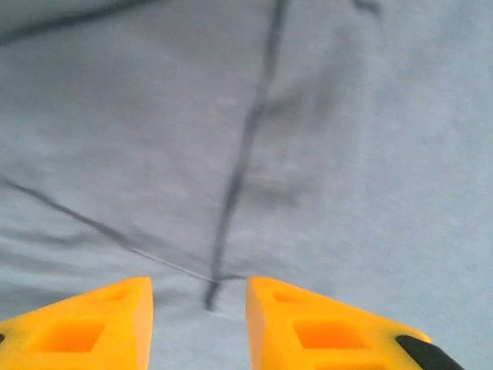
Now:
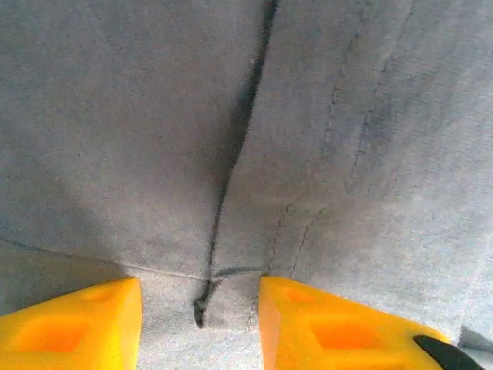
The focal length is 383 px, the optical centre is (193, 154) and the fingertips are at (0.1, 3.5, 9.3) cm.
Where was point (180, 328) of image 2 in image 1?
[192, 311]
